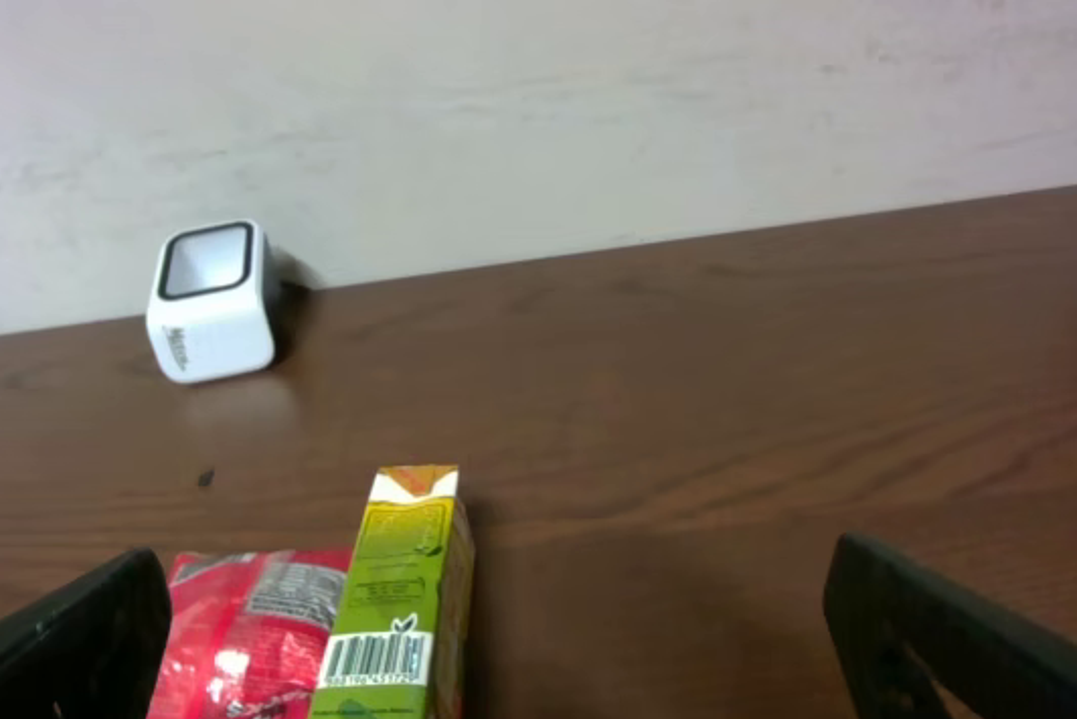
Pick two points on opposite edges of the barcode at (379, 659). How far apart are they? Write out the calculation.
Real span ≈ 3.4 cm
Opposite edges: (326, 659), (428, 659)
Apparent span = 428 - 326 = 102 px
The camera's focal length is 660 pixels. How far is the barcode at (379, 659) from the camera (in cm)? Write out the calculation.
Distance from the camera = focal length * real span / apparent span = 660 * 3.4 / 102 = 22.0 cm
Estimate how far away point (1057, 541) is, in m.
0.28
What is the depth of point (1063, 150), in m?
0.56
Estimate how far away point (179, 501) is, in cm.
39.1
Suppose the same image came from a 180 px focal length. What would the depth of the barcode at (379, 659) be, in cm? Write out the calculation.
Distance from the camera = focal length * real span / apparent span = 180 * 3.4 / 102 = 6.0 cm
